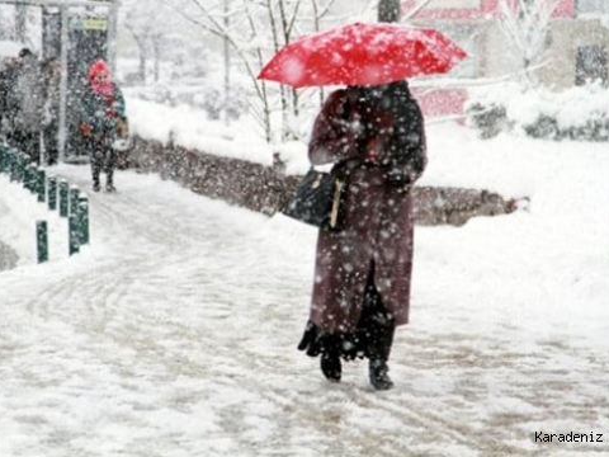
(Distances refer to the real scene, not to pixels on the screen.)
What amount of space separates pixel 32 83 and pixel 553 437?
15661mm

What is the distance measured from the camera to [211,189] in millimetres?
18360

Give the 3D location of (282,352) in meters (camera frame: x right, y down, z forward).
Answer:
(-0.14, 0.78, 8.37)

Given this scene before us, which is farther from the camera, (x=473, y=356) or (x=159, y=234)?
(x=159, y=234)

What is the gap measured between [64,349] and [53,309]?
172 cm

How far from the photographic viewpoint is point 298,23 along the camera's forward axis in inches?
747

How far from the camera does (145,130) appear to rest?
70.8ft

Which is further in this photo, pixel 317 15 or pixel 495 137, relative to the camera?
pixel 495 137

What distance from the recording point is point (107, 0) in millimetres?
22037

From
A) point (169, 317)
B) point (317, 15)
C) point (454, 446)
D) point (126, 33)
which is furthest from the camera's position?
point (126, 33)

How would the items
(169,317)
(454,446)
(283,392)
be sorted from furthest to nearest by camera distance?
(169,317)
(283,392)
(454,446)

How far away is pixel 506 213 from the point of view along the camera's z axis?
12908 millimetres

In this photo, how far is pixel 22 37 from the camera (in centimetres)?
3392

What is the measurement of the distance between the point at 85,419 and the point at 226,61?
33.5m

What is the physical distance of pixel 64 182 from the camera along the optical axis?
15851mm

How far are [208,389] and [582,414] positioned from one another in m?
2.00

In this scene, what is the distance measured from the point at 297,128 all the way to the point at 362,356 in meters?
10.6

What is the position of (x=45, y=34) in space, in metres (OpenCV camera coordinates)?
(-4.34, -3.23, 22.02)

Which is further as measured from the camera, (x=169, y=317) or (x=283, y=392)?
(x=169, y=317)

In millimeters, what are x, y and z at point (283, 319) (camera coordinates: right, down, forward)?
(-152, 659, 9625)

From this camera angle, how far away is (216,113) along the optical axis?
4362cm

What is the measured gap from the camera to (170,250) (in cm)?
1376

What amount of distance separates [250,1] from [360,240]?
11.3 metres
